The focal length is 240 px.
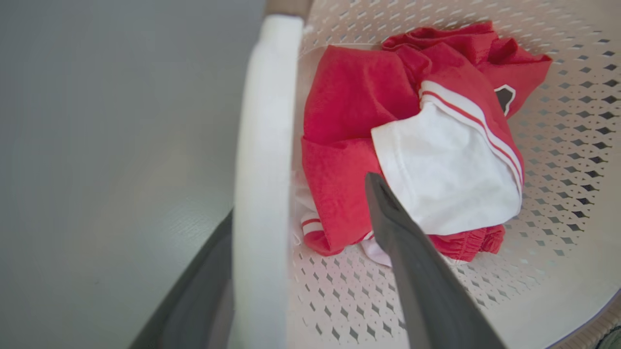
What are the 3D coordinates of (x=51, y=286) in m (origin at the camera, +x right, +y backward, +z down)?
(-0.200, -0.172, 0.094)

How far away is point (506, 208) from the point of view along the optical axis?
0.172 m

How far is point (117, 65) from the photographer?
0.155 meters

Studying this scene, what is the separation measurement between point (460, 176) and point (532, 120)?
4.74 inches

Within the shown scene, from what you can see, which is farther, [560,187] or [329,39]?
[560,187]

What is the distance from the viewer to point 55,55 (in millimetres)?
142

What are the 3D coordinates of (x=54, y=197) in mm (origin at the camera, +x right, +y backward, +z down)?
(-181, -161, 22)

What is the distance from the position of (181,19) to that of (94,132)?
0.324ft

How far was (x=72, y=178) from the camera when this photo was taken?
0.162 meters

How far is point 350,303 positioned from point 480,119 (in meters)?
0.145

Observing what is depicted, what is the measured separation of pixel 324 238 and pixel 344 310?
46 mm

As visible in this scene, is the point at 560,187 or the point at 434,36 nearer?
the point at 434,36

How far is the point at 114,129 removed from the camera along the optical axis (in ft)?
0.538

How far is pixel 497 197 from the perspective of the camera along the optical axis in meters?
0.166

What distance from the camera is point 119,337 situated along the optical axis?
0.644ft

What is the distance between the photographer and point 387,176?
144 millimetres

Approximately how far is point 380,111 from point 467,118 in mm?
57

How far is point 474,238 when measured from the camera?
0.180 metres

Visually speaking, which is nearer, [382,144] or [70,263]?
[382,144]

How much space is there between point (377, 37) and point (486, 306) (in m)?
0.205

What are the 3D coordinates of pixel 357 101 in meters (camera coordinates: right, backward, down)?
(0.028, -0.135, -0.037)
